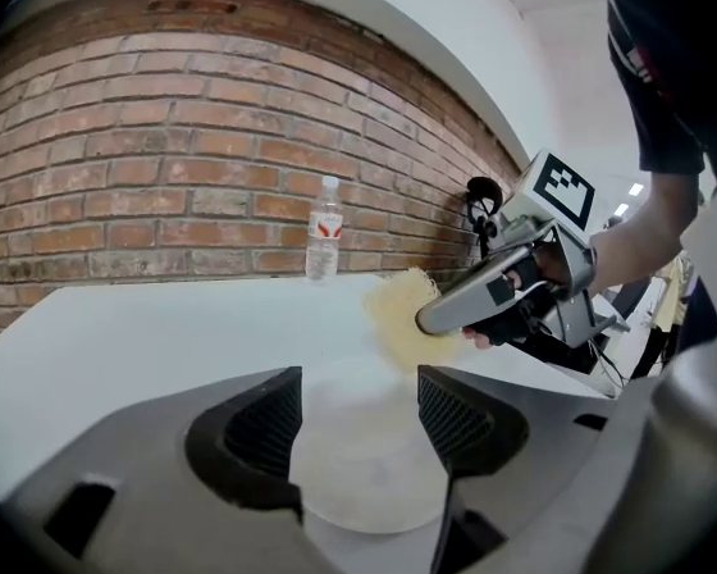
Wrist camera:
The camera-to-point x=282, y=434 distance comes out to eight centimetres.
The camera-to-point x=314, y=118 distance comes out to thirty-three centimetres.
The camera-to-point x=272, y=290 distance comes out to thirty-six centimetres.
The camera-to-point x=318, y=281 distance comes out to forty-one centimetres.
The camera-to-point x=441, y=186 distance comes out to sixty centimetres.
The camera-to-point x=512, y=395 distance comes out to five centimetres.
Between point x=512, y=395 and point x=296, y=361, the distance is nineteen centimetres.
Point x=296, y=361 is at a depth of twenty centimetres.
